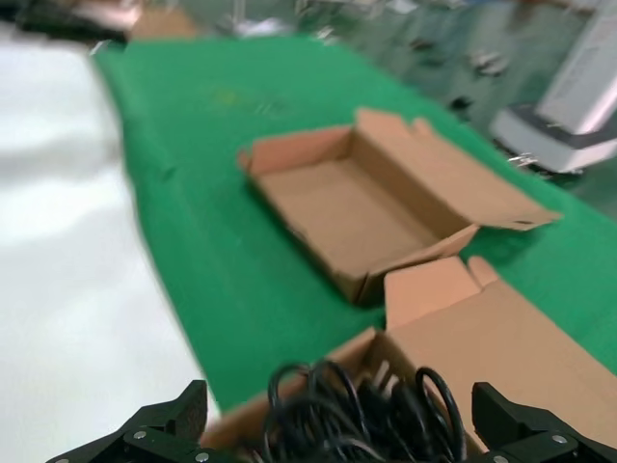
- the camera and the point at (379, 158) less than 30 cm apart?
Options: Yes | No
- No
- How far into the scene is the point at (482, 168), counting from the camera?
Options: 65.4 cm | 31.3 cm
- 65.4 cm
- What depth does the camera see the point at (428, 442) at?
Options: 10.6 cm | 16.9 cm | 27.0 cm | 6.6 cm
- 27.0 cm
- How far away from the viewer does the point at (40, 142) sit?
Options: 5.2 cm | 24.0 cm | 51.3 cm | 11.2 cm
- 51.3 cm
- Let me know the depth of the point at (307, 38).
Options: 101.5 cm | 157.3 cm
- 101.5 cm
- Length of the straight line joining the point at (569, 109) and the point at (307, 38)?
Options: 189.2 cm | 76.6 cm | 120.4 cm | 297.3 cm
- 189.2 cm
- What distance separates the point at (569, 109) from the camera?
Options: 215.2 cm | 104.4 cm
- 215.2 cm
